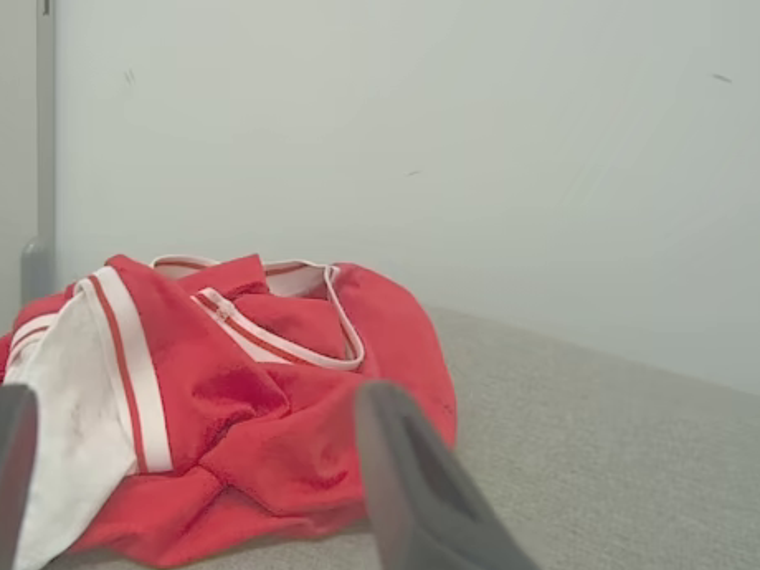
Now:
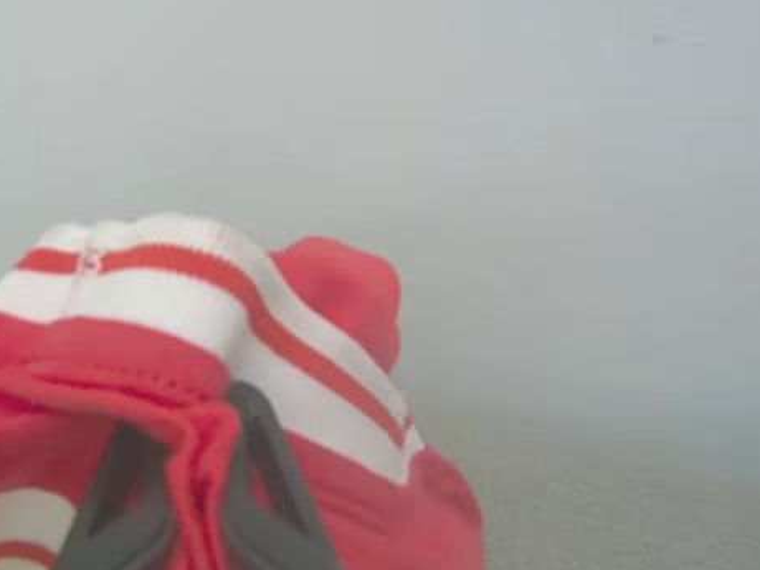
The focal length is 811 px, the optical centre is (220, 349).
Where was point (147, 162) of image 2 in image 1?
[340, 146]
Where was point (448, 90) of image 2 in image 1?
[573, 100]
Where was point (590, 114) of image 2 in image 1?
[678, 124]
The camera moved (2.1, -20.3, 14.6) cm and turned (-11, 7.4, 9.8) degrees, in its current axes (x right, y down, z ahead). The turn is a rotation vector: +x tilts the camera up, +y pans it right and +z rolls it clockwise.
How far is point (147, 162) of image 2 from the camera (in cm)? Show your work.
In image 1: (340, 146)
Lens distortion: small
Without the rotation = (340, 146) rotated by (11, -7.4, -9.8) degrees = (187, -37)
Shift in y = -37 - 162 = -199 px
Pixels from centre = -37 - 349 = -386 px
Depth = (focal length * move down - pixels from centre * move ahead) / shift = (811 * (-20.3) - (-386) * 14.6) / (-199) = (-16463.3 - (-5635.6)) / (-199) = -10827.7 / (-199) = 54.4 cm
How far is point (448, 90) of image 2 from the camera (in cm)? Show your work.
In image 1: (573, 100)
Lens distortion: small
Without the rotation = (573, 100) rotated by (11, -7.4, -9.8) degrees = (417, -119)
Shift in y = -119 - 90 = -209 px
Pixels from centre = -119 - 349 = -468 px
Depth = (focal length * move down - pixels from centre * move ahead) / shift = (811 * (-20.3) - (-468) * 14.6) / (-209) = (-16463.3 - (-6832.8)) / (-209) = -9630.5 / (-209) = 46.1 cm
